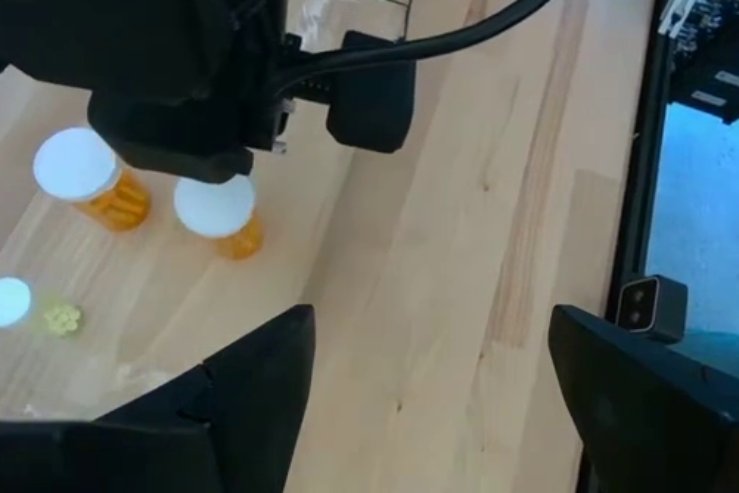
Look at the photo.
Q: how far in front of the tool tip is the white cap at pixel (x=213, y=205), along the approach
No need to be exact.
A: ~17 cm.
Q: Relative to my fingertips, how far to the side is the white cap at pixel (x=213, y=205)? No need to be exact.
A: 11 cm left.
